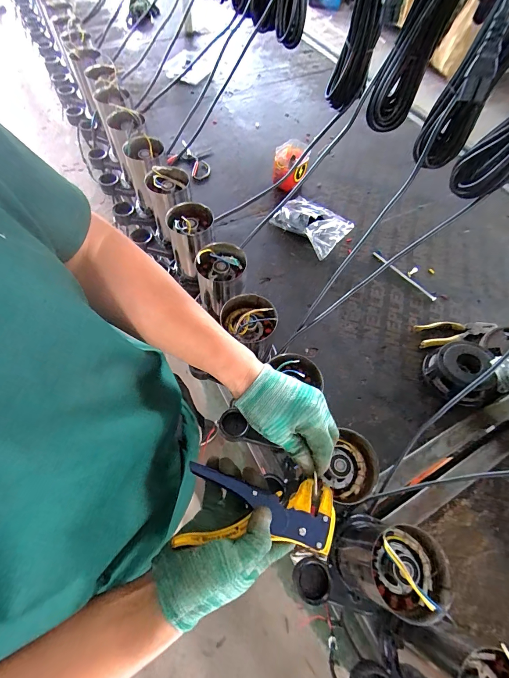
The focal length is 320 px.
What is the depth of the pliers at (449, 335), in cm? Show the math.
Opposite edges: (420, 335), (498, 326)
True span across the view ≈ 17.6 cm
Span in pixels = √((498 - 420)² + (335 - 326)²) = 79 px
Distance = focal length · true span / span in pixels = 320 · 17.6 / 79 = 71.3 cm
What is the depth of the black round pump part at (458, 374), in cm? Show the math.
Opposite edges: (421, 375), (495, 375)
True span across the view ≈ 14.8 cm
Span in pixels = 495 - 421 = 74 px
Distance = focal length · true span / span in pixels = 320 · 14.8 / 74 = 64.0 cm
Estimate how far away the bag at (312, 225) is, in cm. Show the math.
Opposite edges: (286, 203), (338, 243)
True span across the view ≈ 17.6 cm
Span in pixels = √((338 - 286)² + (243 - 203)²) = 66 px
Distance = focal length · true span / span in pixels = 320 · 17.6 / 66 = 85.3 cm
